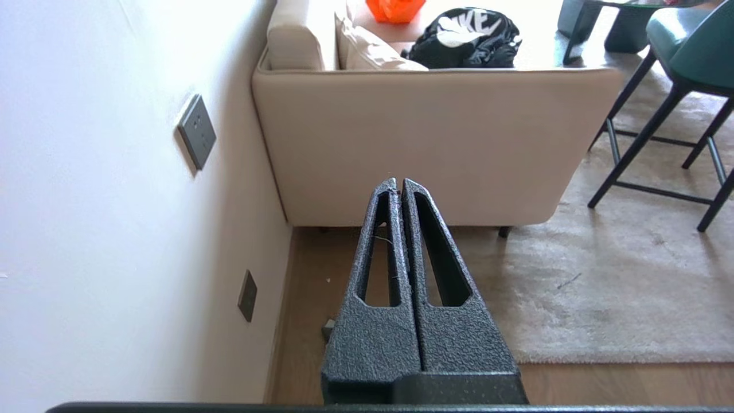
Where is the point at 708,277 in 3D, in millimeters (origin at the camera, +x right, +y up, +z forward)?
(1128, -207, 1220)

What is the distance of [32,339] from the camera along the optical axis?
0.28 m

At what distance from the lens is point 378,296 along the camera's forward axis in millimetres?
1193

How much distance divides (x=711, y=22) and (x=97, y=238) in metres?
1.36

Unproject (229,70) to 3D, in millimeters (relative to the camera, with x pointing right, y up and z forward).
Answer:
(-255, 271, 699)

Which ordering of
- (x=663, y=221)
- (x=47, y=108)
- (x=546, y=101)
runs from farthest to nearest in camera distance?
(x=663, y=221)
(x=546, y=101)
(x=47, y=108)

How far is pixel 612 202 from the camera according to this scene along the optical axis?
4.704ft

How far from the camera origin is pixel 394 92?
829 mm

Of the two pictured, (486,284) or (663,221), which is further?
(663,221)

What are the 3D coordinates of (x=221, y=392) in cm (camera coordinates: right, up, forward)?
(-25.4, -31.2, 65.7)

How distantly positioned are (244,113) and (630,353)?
3.985 feet

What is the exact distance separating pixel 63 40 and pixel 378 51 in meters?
0.80

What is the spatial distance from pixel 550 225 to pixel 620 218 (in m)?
0.28

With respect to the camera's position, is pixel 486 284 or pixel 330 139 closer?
pixel 330 139

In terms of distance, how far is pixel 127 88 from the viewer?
39.9cm

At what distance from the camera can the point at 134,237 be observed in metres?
0.41

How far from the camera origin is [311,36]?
0.79m

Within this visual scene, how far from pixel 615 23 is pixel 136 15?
2694 millimetres

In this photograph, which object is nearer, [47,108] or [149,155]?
[47,108]

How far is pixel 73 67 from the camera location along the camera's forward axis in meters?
0.32

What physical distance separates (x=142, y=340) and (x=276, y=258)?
0.62 m

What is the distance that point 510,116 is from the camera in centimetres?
87.5

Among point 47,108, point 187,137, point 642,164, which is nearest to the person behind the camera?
point 47,108
